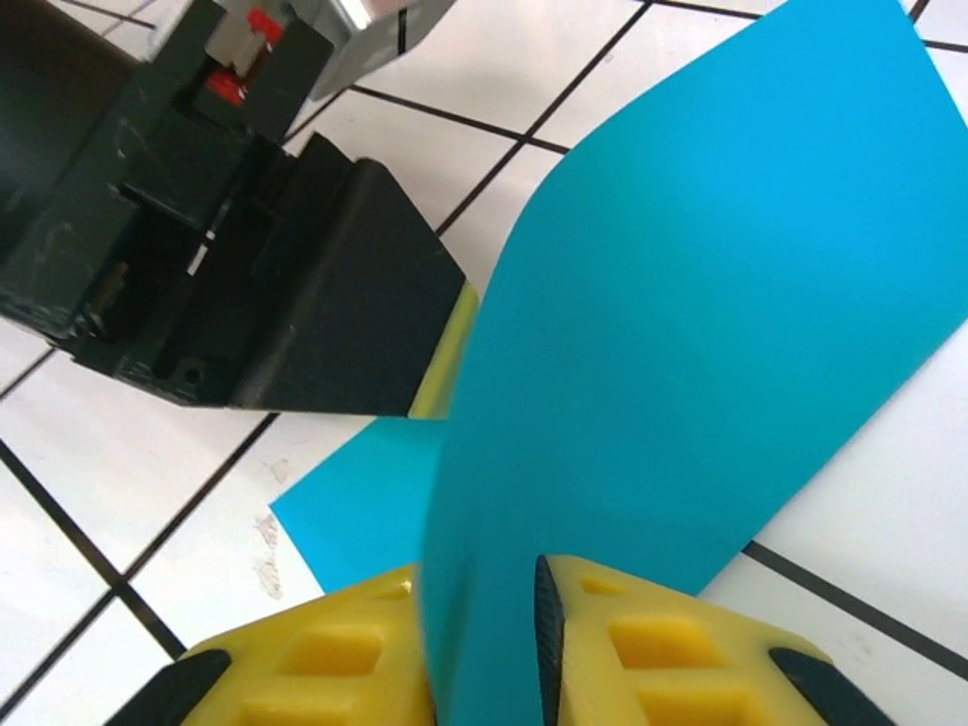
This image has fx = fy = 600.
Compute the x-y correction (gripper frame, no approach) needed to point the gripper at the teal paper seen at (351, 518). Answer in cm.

The in-plane displacement from the gripper axis to the teal paper seen at (351, 518) amounts to 3.8 cm to the left and 3.6 cm down.

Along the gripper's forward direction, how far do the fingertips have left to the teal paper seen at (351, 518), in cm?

Moving straight along its axis, the tool tip reaches the level of the teal paper seen at (351, 518) after 5.9 cm.

